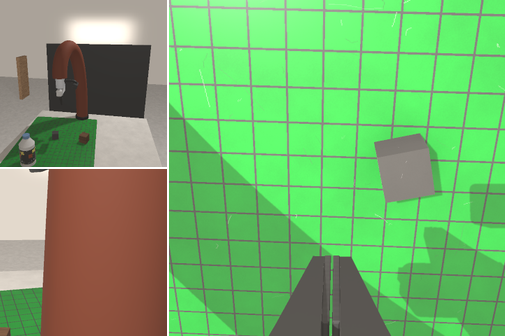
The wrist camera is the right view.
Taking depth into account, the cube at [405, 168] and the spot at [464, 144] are 2.3 inches apart.
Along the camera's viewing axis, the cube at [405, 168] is 10.4 inches out.
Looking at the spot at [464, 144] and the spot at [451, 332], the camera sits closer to the spot at [464, 144].
